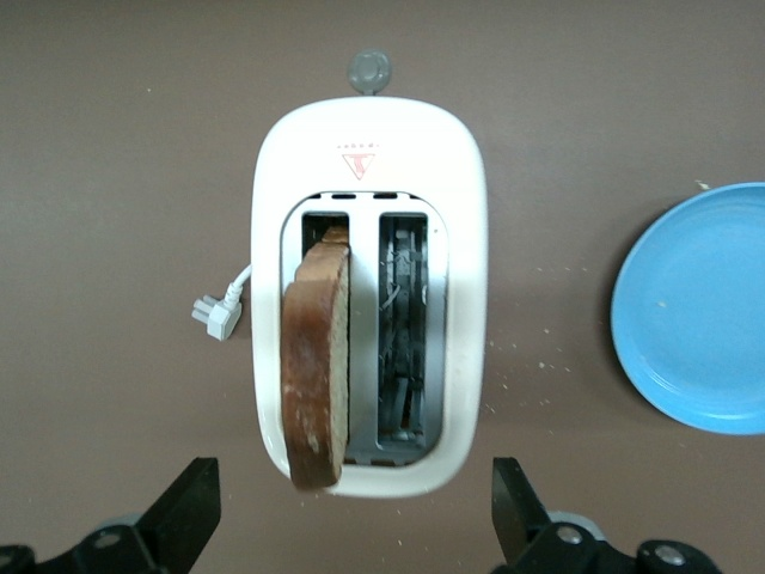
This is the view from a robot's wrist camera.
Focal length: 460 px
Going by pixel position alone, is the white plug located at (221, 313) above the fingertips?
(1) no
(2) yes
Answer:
(2)
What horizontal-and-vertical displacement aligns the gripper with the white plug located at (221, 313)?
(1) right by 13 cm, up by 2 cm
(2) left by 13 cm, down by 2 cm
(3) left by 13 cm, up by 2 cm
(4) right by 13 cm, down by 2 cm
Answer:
(3)
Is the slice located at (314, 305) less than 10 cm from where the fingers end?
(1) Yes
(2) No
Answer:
(1)
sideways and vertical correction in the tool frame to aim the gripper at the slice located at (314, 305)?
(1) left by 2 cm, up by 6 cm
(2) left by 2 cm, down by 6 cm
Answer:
(1)
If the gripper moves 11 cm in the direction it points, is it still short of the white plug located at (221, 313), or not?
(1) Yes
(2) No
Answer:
(1)
